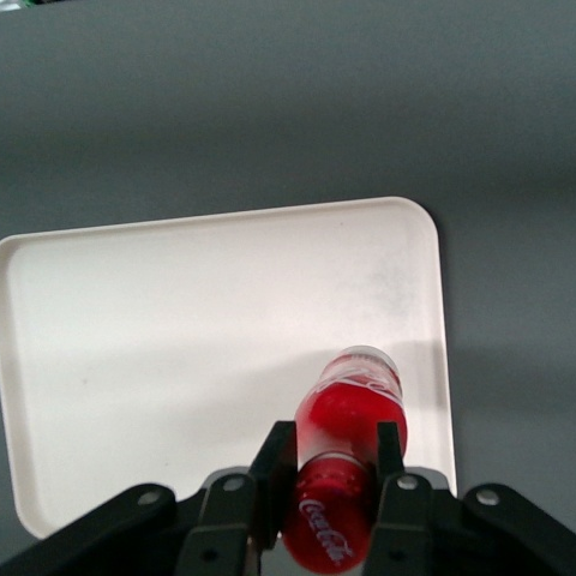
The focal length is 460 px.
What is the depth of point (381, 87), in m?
0.355
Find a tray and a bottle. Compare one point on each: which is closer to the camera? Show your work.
Tray: pixel (155, 342), depth ≈ 38.7 cm
Bottle: pixel (355, 395), depth ≈ 19.8 cm
Depths: 19.8 < 38.7
Closer to the camera: bottle
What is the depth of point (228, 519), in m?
0.095
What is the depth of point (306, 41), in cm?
35.8
